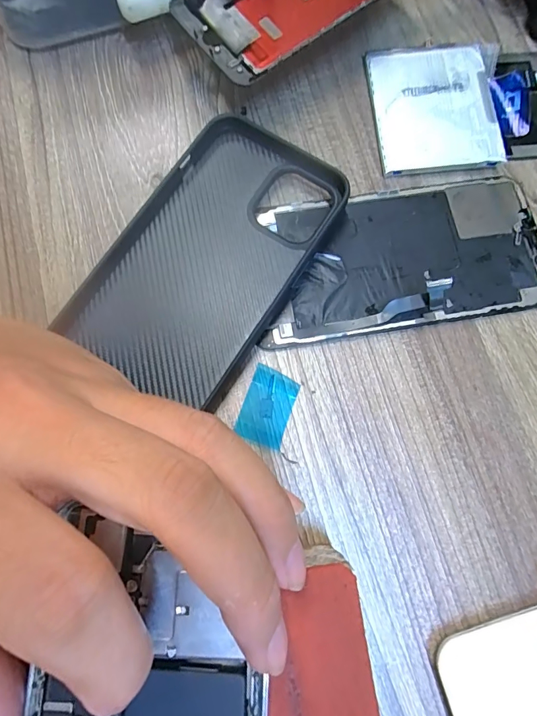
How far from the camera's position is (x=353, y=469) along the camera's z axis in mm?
185

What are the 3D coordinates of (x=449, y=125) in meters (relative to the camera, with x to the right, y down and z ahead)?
(0.098, -0.126, 0.220)

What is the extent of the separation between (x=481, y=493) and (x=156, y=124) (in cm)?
24.9

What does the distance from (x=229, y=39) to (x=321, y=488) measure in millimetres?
216

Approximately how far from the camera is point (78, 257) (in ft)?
0.666

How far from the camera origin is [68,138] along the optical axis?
218 millimetres

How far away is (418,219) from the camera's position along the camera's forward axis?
0.214 metres

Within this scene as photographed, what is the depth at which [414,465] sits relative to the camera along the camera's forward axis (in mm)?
186

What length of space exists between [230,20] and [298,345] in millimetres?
160

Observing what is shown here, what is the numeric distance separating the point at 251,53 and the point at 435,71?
105 millimetres

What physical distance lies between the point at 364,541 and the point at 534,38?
0.300 m

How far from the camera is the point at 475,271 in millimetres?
208

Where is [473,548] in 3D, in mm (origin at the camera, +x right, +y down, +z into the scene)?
(90, 84, 178)

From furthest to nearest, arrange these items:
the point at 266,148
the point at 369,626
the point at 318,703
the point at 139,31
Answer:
the point at 139,31, the point at 266,148, the point at 369,626, the point at 318,703

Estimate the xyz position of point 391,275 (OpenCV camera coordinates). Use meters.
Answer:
(0.062, -0.041, 0.205)

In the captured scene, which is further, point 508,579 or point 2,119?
point 2,119

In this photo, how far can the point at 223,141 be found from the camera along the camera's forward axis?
210mm

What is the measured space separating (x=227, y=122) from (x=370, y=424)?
16.6 cm

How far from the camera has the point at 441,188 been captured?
217mm

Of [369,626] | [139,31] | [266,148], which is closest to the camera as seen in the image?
[369,626]

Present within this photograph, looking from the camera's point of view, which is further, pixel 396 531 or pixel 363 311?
pixel 363 311

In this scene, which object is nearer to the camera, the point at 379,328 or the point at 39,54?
the point at 379,328

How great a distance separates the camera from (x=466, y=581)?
0.577ft
